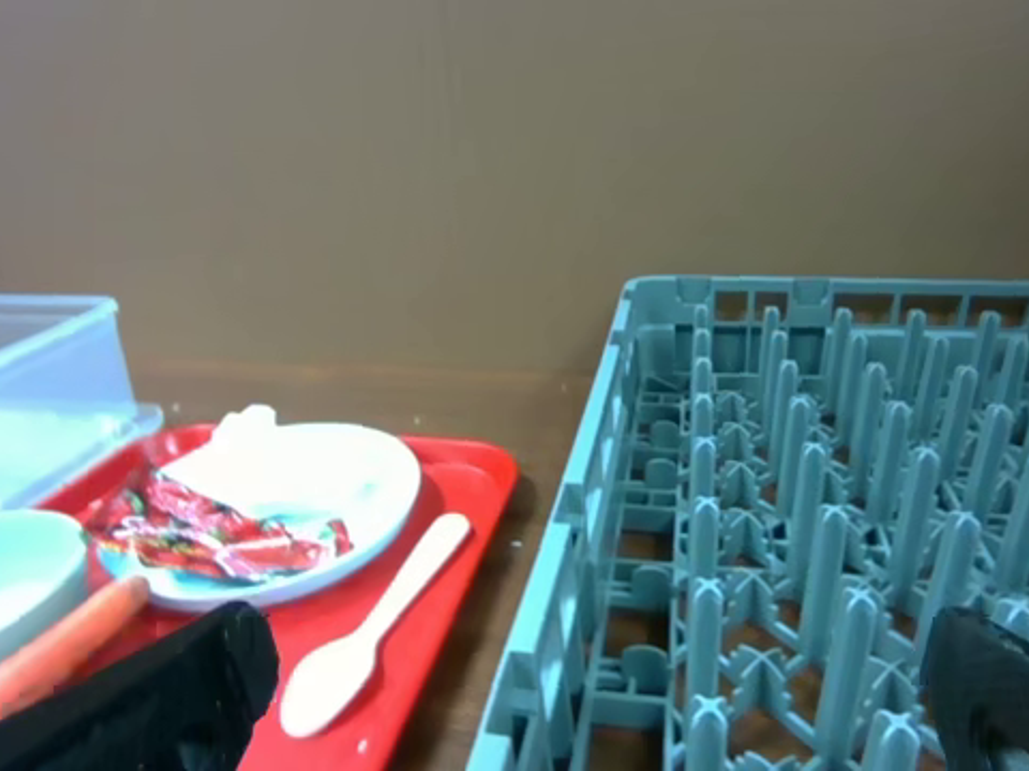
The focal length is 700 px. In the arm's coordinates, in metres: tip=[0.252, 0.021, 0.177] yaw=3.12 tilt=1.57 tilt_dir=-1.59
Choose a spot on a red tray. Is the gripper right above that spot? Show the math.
Red tray: at (466, 467)
Spot straight below the gripper: below the picture
Error right in the picture: about -0.097 m
Error up in the picture: about 0.349 m
Picture right, in the arm's axes = (cos(yaw), sin(yaw)) = (cos(3.12), sin(3.12)) = (-1.000, 0.022)
Picture up, in the arm's axes = (-sin(yaw), cos(yaw)) = (-0.022, -1.000)
Move = error right * picture right + error up * picture up = -0.097 * (-1.000, 0.022) + 0.349 * (-0.022, -1.000) = (0.089, -0.351) m
New position = tip + move = (0.252, 0.021) + (0.089, -0.351) = (0.341, -0.330) m
Distance to move = sqrt(0.089^2 + (-0.351)^2) = 0.362 m
Lined up (within 0.02 m)? 0.362 >= 0.02, so no
